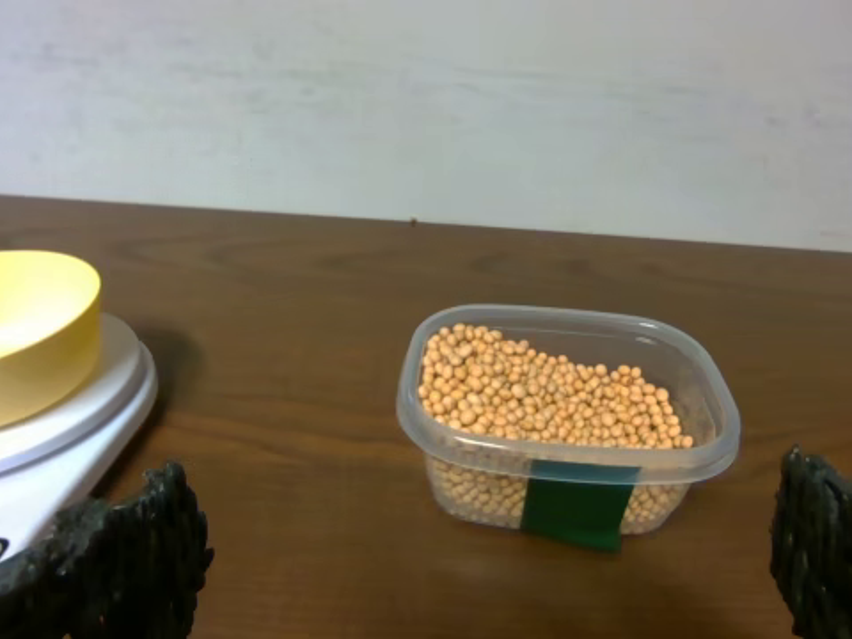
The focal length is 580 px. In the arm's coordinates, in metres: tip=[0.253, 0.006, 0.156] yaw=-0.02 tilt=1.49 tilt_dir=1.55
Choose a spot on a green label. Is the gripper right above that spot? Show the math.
Green label: at (572, 508)
Spot straight below the gripper: below the image
Gap right in the image ≈ 0.052 m
Gap up in the image ≈ 0.123 m
Image right, in the arm's axes = (cos(yaw), sin(yaw)) = (cos(-0.02), sin(-0.02)) = (1.000, -0.020)
Image up, in the arm's axes = (-sin(yaw), cos(yaw)) = (0.020, 1.000)
Move = gap right * image right + gap up * image up = 0.052 * (1.000, -0.020) + 0.123 * (0.020, 1.000) = (0.054, 0.122) m
Goal = tip + move = (0.253, 0.006) + (0.054, 0.122) = (0.307, 0.128) m
Length of the move = sqrt(0.054^2 + 0.122^2) = 0.133 m
Lined up (within 0.02 m)? 0.133 >= 0.02, so no
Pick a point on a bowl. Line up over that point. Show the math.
Bowl: at (4, 302)
Spot straight below the gripper: below the image
Gap right in the image ≈ -0.263 m
Gap up in the image ≈ 0.217 m
Image right, in the arm's axes = (cos(yaw), sin(yaw)) = (cos(-0.02), sin(-0.02)) = (1.000, -0.020)
Image up, in the arm's axes = (-sin(yaw), cos(yaw)) = (0.020, 1.000)
Move = gap right * image right + gap up * image up = -0.263 * (1.000, -0.020) + 0.217 * (0.020, 1.000) = (-0.259, 0.222) m
Goal = tip + move = (0.253, 0.006) + (-0.259, 0.222) = (-0.006, 0.228) m
Length of the move = sqrt((-0.259)^2 + 0.222^2) = 0.341 m
Lined up already (within 0.02 m)? 0.341 >= 0.02, so no
